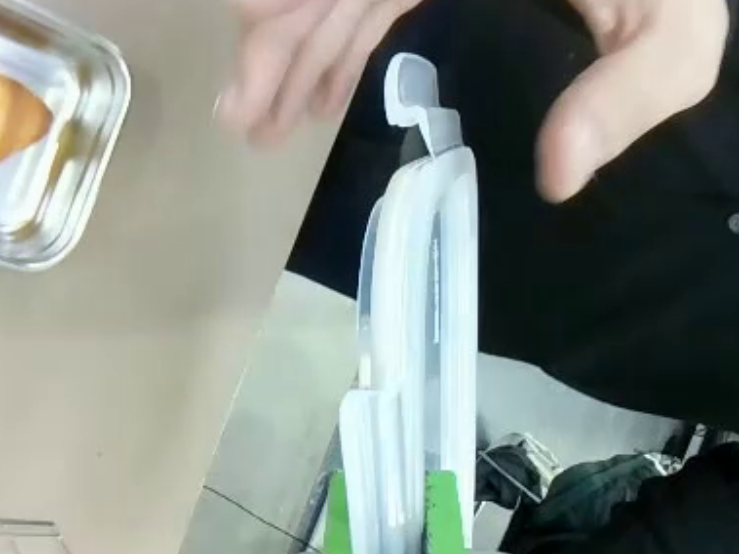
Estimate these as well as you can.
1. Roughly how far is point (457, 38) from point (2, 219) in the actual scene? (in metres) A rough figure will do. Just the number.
0.35
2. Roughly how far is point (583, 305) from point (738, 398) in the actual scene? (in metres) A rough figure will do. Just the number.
0.12
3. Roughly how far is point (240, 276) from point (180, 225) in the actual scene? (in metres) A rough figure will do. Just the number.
0.06
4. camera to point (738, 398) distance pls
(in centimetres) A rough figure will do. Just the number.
39
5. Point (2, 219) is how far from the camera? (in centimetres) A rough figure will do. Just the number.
37
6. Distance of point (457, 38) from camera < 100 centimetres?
Yes
